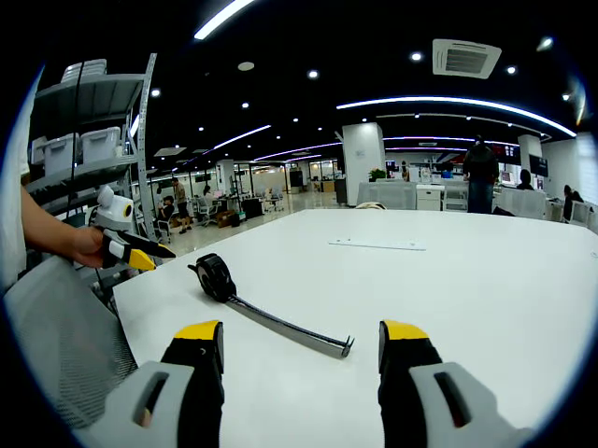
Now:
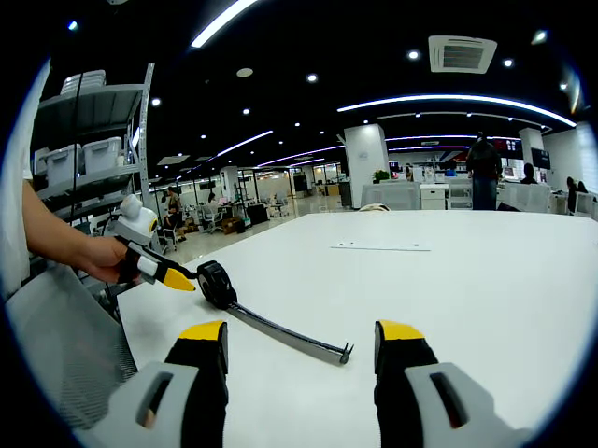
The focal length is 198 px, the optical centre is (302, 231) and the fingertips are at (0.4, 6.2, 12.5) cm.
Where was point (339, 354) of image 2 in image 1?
[340, 347]
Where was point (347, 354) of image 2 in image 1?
[348, 347]
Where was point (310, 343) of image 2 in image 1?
[311, 337]
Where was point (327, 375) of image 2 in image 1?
[328, 368]
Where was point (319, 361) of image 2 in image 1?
[319, 354]
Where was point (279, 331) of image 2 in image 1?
[280, 324]
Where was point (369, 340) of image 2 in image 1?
[373, 338]
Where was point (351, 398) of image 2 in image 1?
[352, 391]
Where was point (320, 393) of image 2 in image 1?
[323, 385]
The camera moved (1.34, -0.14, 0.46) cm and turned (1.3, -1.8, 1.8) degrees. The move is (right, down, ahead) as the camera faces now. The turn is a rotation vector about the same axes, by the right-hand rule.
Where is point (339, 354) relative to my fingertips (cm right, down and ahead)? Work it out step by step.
In image 1: (340, 347)
Lens distortion: large, but it has little effect on this depth
Corrected for the turn = (340, 347) rotated by (-1.3, 1.8, -1.8) degrees = (351, 353)
Shift in x = 351 - 339 = 12 px
Pixels from centre = 351 - 302 = 49 px
Depth = (focal length * move right - pixels from centre * move ahead) / shift = (198 * 1.34 - 49 * 0.46) / 12 = (265.32 - 22.54) / 12 = 242.78 / 12 = 20.2 cm
Right of the camera ≈ 4.4 cm
Down from the camera ≈ 14.8 cm
From the fingertips = (right, down, depth) - fingertips = (4.4, 14.8, 20.2) - (0.4, 6.2, 12.5) = (4.0, 8.6, 7.7) cm
Between the fingers? no
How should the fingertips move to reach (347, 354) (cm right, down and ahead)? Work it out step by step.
In image 1: (348, 347)
Lens distortion: too large to triangulate
Estimated depth ≈ 19.4 cm
Right of the camera ≈ 5.2 cm
Down from the camera ≈ 14.3 cm
From the fingertips = (right, down, depth) - fingertips = (5.2, 14.3, 19.4) - (0.4, 6.2, 12.5) = (4.8, 8.1, 6.9) cm
Between the fingers? no
